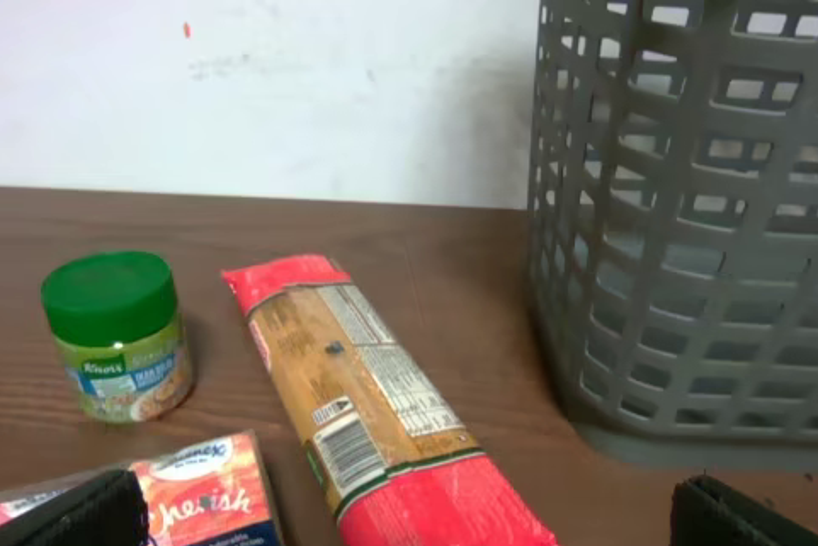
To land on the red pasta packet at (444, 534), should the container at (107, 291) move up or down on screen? down
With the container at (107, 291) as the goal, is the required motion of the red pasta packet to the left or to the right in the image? left
